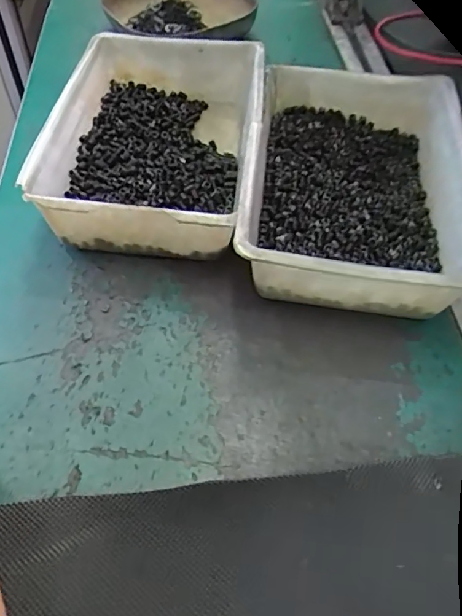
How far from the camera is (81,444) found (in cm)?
25.1

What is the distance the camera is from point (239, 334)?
11.40 inches

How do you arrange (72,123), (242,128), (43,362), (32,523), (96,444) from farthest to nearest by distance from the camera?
(242,128), (72,123), (43,362), (96,444), (32,523)

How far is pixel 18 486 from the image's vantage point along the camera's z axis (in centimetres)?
23.8

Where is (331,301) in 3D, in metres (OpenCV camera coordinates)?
(0.060, -0.004, 0.288)

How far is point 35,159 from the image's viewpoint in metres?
0.300

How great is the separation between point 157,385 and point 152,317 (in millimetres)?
46

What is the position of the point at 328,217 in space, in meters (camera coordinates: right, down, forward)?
(0.063, -0.058, 0.312)

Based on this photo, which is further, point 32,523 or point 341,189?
point 341,189

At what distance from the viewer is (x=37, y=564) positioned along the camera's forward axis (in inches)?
8.42

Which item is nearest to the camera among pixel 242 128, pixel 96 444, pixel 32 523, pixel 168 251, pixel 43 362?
pixel 32 523

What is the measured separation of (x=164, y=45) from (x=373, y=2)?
9.84 inches

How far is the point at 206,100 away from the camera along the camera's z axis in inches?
16.18

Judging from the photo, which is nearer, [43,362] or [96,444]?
[96,444]

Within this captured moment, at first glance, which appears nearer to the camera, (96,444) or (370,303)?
(96,444)

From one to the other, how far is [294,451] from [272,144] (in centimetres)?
20.8

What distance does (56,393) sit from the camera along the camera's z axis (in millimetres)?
266

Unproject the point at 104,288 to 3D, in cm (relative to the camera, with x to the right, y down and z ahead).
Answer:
(-7.9, -1.2, 30.5)

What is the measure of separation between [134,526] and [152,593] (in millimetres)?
28

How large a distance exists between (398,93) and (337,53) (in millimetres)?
165

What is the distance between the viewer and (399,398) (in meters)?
0.265

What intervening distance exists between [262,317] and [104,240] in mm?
112

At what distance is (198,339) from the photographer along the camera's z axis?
0.936 feet
